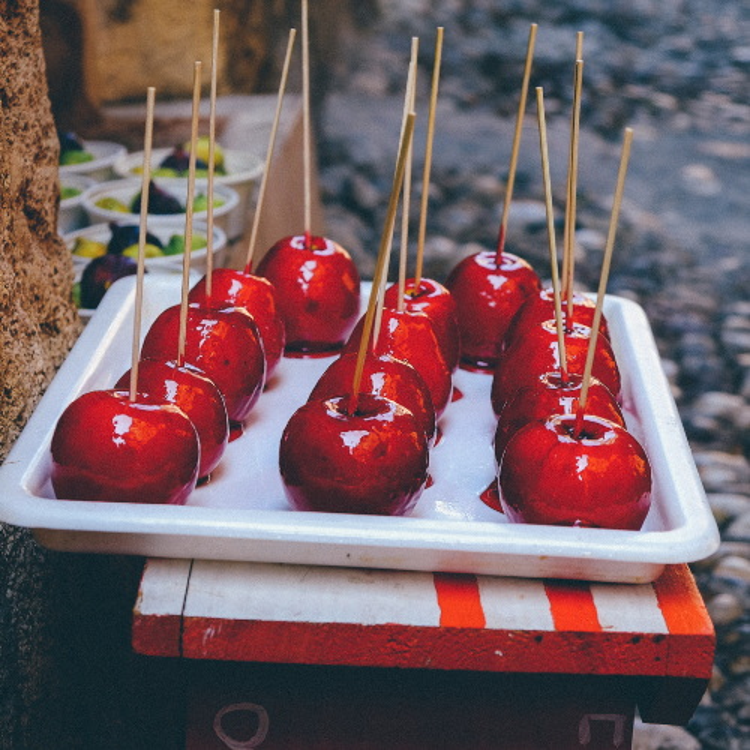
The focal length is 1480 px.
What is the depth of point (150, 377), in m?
0.769
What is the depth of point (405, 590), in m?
0.695
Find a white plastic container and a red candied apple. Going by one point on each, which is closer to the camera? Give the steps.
White plastic container: at (164, 237), depth ≈ 127.7 cm
Red candied apple: at (576, 476), depth ≈ 70.7 cm
Compare the depths: 70.7 < 127.7
Answer: red candied apple
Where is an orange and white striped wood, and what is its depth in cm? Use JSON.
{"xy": [422, 618], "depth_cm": 68.1}
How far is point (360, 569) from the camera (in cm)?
70.6
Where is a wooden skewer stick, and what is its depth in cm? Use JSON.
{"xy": [141, 236], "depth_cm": 71.3}
